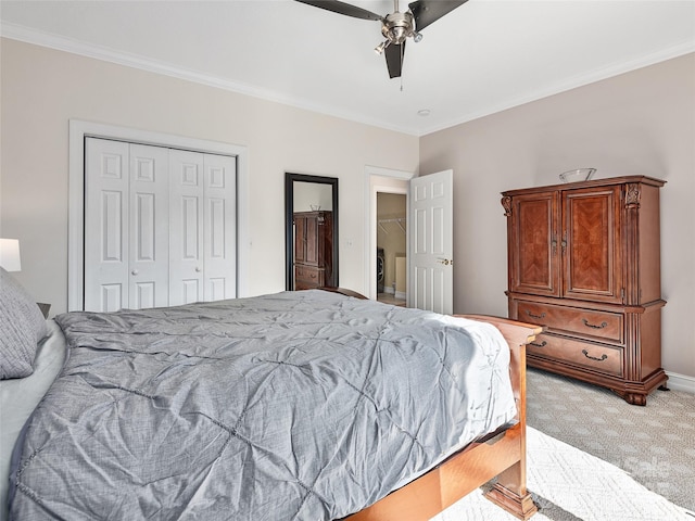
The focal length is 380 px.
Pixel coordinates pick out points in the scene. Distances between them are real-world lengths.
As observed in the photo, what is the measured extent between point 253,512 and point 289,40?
3049mm

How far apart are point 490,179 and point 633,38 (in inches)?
68.0

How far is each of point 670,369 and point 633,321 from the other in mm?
709

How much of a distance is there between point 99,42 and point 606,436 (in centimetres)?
446

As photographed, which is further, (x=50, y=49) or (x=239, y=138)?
(x=239, y=138)

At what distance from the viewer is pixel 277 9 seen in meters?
2.48

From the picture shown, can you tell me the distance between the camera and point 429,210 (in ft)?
15.5

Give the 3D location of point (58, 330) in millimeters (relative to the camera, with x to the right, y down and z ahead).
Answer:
(-1228, 297, 1595)

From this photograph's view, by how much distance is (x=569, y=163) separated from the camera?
143 inches

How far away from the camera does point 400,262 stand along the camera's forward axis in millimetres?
7270

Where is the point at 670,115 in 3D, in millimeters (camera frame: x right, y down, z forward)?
(2593, -1164, 3016)

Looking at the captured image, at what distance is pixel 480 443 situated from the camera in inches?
56.0

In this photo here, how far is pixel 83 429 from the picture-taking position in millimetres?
745

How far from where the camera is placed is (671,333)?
305cm

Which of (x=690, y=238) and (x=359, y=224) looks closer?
(x=690, y=238)

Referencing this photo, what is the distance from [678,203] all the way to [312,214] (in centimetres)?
326

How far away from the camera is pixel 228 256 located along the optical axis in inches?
144

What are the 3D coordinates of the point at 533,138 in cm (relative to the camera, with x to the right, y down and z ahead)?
(194, -127, 392)

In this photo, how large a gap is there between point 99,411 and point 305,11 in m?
2.61

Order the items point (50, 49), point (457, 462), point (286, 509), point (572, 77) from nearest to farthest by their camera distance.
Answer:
point (286, 509), point (457, 462), point (50, 49), point (572, 77)

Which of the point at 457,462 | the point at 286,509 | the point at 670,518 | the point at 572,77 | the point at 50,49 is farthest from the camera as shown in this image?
the point at 572,77

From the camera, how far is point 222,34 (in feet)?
9.14
